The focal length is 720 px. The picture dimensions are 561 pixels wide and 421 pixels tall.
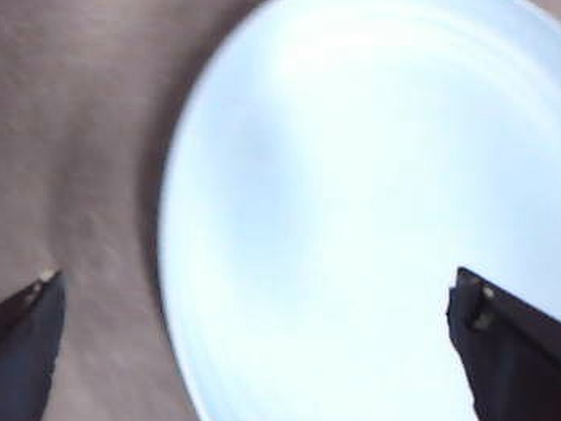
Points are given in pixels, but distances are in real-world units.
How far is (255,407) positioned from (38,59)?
12.9 centimetres

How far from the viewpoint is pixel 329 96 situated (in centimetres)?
25.7

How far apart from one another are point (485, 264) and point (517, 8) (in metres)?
0.10

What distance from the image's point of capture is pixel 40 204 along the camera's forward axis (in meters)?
0.22

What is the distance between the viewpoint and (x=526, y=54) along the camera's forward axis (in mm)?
282

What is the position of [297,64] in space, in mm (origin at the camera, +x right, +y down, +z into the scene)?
(6, -51, 251)

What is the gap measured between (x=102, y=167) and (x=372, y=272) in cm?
9.8

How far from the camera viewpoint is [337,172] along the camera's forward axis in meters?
0.25

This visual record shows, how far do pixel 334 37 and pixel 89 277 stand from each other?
11.9cm

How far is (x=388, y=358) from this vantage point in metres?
0.25

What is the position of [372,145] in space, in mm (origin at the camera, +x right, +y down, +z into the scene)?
(33, -24, 261)

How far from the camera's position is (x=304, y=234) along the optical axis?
245 millimetres

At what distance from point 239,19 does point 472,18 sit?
91 mm

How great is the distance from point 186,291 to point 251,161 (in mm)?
49

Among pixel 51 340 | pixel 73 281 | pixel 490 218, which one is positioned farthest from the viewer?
pixel 490 218

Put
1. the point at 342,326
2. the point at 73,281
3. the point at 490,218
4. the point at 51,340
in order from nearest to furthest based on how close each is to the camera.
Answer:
the point at 51,340 < the point at 73,281 < the point at 342,326 < the point at 490,218

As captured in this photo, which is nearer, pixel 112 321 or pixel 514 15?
pixel 112 321

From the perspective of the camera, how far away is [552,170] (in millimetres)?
288

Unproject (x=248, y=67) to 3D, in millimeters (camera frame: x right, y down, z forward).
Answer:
(-10, -47, 235)

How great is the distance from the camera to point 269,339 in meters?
0.23

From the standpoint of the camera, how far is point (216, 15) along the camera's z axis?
0.829 feet

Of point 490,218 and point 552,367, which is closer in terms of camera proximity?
point 552,367
